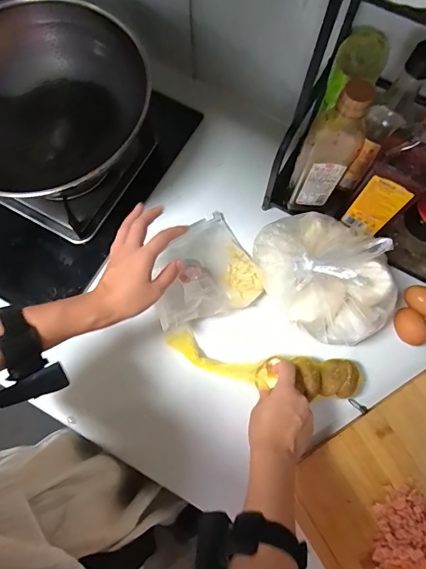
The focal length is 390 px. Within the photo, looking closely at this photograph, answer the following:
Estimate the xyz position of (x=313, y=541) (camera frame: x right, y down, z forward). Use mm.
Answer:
(131, 335, 507)

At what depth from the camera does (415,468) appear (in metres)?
0.517

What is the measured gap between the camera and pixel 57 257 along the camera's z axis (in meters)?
0.606

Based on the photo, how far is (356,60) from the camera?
1.473 feet

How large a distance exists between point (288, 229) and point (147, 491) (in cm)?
41.2

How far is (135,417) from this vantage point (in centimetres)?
55.9

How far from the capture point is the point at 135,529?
1.483 feet

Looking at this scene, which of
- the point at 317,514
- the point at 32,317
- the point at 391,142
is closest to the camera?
the point at 32,317

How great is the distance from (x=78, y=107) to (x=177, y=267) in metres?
0.316

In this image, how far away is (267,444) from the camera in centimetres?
42.1

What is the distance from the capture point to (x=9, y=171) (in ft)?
1.901

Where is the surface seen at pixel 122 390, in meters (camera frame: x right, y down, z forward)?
(-0.133, 0.156, 0.572)

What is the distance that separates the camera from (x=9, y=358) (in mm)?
377

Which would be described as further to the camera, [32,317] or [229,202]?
[229,202]

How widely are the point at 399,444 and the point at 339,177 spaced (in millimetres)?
369

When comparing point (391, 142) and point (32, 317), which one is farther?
point (391, 142)

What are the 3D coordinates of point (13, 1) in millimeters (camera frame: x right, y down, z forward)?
(-286, -405, 558)

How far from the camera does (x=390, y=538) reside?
1.608 ft

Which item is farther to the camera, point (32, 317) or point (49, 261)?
point (49, 261)

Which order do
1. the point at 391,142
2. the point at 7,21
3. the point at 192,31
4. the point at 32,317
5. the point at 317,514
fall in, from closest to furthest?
the point at 32,317 → the point at 391,142 → the point at 317,514 → the point at 7,21 → the point at 192,31

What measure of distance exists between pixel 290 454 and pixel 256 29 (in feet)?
2.230

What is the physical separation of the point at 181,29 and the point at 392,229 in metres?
0.485

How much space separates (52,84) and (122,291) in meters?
0.385
